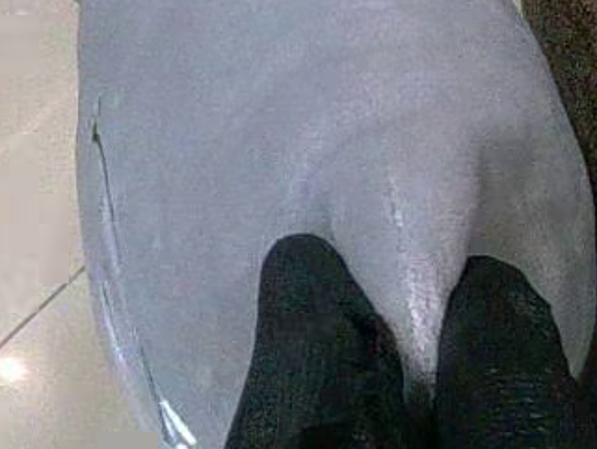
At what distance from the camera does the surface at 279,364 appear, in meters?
approx. 0.069 meters
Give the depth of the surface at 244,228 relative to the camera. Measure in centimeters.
approx. 12.4 centimeters
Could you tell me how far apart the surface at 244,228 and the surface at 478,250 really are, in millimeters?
approx. 47 millimeters
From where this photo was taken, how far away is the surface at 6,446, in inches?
approx. 23.5 inches
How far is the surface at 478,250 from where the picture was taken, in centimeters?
approx. 8.8 centimeters
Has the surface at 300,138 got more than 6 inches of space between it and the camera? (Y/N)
N
